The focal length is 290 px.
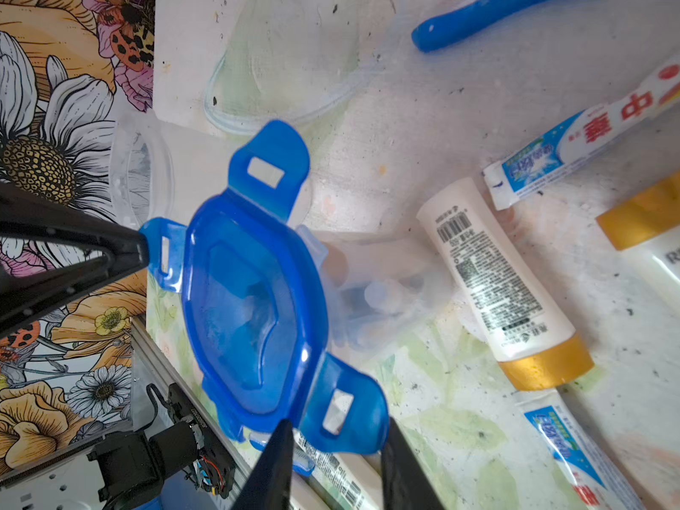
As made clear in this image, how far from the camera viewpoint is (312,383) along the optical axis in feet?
0.303

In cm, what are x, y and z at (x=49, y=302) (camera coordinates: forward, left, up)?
(12.9, 13.6, -2.1)

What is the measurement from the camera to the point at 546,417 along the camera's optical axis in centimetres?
16.5

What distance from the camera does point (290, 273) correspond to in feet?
0.307

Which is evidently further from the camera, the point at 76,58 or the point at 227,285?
the point at 76,58

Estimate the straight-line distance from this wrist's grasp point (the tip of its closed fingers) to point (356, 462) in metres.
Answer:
0.195

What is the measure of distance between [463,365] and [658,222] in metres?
0.126

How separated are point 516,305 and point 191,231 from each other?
0.171 meters

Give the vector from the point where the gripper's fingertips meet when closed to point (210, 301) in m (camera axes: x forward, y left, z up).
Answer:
(0.036, 0.058, 0.034)

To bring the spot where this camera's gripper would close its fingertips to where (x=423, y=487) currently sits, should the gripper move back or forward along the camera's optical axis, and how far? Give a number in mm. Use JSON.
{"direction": "back", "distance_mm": 29}

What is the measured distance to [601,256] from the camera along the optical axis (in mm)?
157

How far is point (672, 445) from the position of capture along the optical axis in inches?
5.71

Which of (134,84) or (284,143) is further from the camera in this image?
(134,84)

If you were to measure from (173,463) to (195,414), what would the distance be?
0.067m

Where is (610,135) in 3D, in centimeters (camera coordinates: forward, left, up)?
(14.2, -13.1, 5.3)

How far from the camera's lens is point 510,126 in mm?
177

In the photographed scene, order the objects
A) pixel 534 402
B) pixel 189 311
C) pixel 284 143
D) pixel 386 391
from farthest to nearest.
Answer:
pixel 386 391
pixel 534 402
pixel 189 311
pixel 284 143

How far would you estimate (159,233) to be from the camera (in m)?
0.141

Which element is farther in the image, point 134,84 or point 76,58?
point 134,84

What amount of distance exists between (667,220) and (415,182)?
0.418ft

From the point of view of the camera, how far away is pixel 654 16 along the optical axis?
0.464ft

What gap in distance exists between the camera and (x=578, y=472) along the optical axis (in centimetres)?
15.4

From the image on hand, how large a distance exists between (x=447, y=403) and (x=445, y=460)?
0.044m

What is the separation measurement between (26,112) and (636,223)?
68.0 cm

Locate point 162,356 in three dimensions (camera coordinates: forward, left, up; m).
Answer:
(0.531, 0.340, -0.181)

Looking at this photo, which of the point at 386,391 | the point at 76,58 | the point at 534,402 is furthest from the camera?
the point at 76,58

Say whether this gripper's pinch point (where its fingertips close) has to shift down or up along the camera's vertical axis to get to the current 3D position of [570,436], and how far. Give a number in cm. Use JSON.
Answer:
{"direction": "down", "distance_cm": 4.0}
